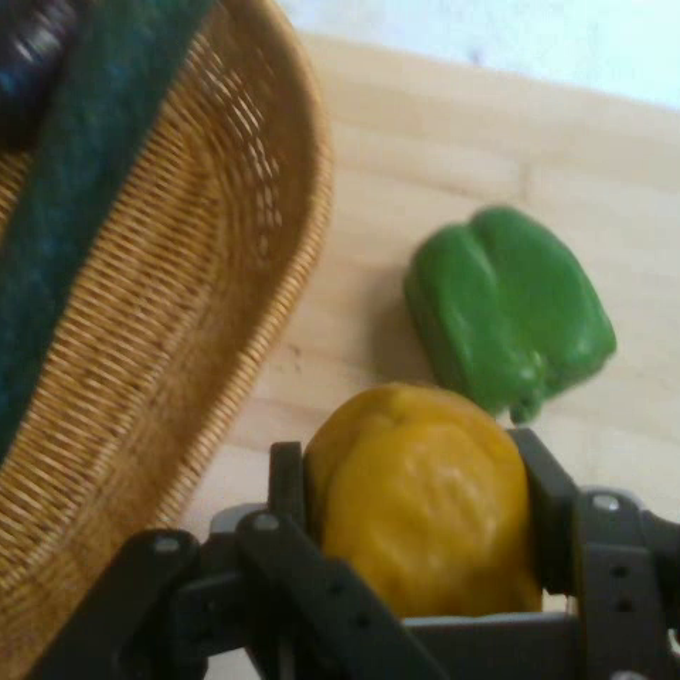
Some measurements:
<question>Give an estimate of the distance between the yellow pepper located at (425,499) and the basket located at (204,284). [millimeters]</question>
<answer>245</answer>
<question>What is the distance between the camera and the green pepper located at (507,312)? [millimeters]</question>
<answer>316</answer>
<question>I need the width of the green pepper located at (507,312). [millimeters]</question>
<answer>69</answer>
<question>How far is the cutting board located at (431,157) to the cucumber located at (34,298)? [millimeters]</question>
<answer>196</answer>
